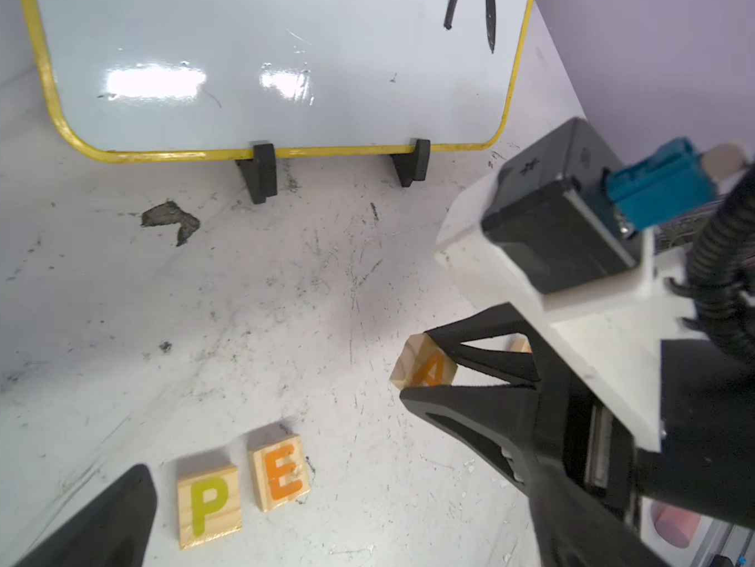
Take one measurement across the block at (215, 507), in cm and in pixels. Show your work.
Physical size ≈ 3.0 cm
Edges: (179, 510), (240, 505)
Apparent size = √((240 - 179)² + (510 - 505)²) = 61 px
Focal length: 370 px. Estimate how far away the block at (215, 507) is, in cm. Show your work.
Distance = focal length × physical size / apparent size = 370 × 3.0 / 61 = 18.2 cm
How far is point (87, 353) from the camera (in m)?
0.196
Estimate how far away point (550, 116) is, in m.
0.494
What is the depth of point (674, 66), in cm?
50.7
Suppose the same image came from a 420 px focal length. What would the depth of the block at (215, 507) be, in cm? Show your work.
Distance = focal length × physical size / apparent size = 420 × 3.0 / 61 = 20.7 cm
